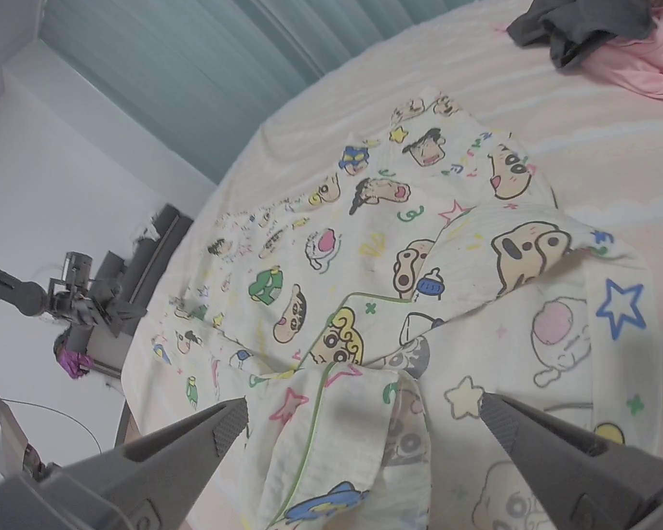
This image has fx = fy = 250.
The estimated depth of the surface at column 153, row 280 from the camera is one hundred ninety centimetres.
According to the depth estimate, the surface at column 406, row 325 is fourteen centimetres from the camera.
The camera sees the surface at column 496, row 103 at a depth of twenty centimetres.
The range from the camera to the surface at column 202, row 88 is one hundred forty-nine centimetres.
